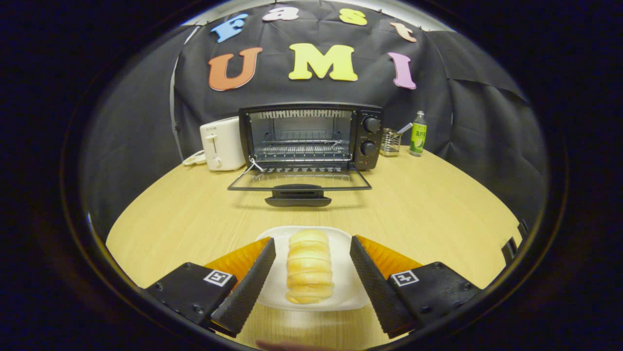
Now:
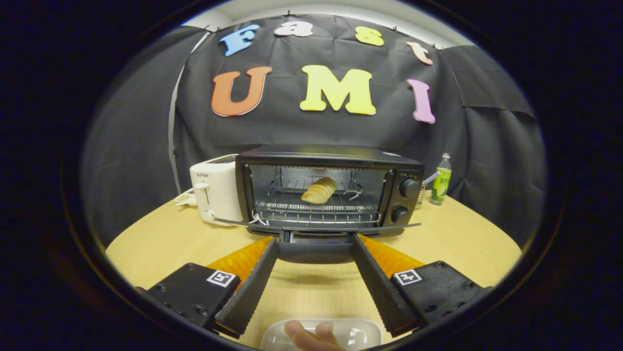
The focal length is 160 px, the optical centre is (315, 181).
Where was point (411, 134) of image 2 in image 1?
[392, 97]
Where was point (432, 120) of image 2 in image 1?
[413, 86]
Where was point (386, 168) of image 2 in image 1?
[350, 110]
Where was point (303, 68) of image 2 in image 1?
[291, 46]
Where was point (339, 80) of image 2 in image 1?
[324, 54]
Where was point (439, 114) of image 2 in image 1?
[421, 83]
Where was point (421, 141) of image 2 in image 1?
[405, 104]
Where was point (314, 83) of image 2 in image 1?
[300, 57]
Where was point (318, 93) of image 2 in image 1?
[304, 65]
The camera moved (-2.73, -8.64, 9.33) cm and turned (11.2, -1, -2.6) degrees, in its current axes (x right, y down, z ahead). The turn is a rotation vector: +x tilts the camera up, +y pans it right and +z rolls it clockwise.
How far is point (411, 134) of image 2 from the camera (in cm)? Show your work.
Same point in image 1: (392, 97)
Lens distortion: too large to triangulate
Depth ≈ 64.3 cm
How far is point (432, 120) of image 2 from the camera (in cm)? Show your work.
Same point in image 1: (413, 86)
Lens distortion: too large to triangulate
Depth ≈ 60.9 cm
